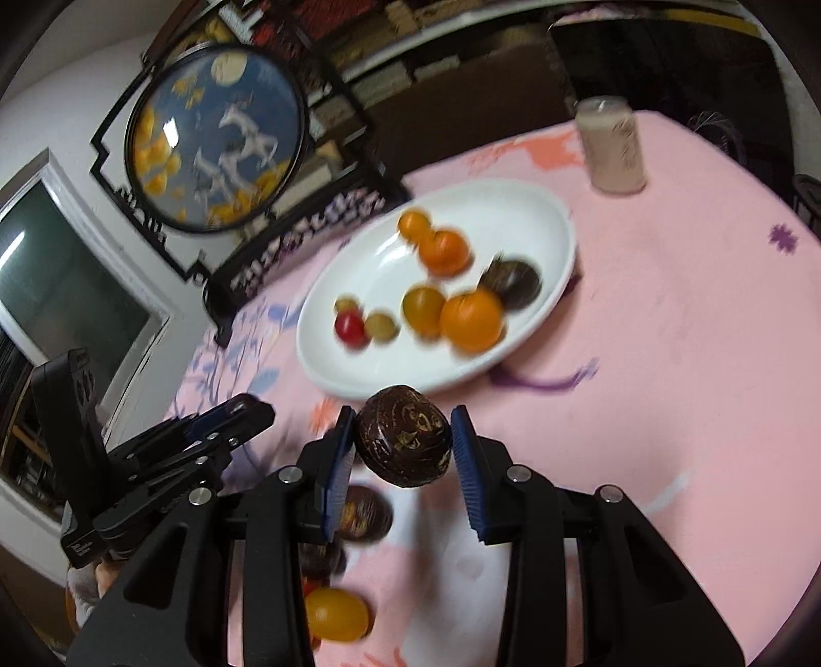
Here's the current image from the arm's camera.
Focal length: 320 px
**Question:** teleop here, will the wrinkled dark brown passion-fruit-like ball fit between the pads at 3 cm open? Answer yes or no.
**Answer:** no

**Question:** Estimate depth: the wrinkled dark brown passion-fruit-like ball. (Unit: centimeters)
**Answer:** 10.7 cm

